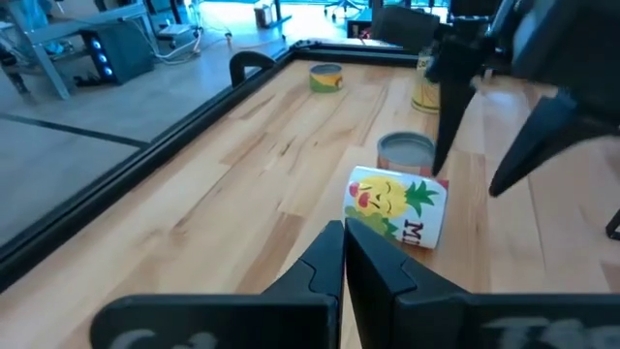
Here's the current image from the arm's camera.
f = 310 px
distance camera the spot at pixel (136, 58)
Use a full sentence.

The spot at pixel (136, 58) has a depth from the camera of 319.7 cm.

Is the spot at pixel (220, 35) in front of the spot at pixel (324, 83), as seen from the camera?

no

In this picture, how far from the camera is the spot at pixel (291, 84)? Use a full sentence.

The depth of the spot at pixel (291, 84) is 61.8 cm.

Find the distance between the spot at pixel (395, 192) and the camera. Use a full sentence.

The spot at pixel (395, 192) has a depth from the camera of 26.6 cm.

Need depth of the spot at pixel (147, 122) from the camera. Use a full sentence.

From the lens, the spot at pixel (147, 122) is about 238.9 cm away.

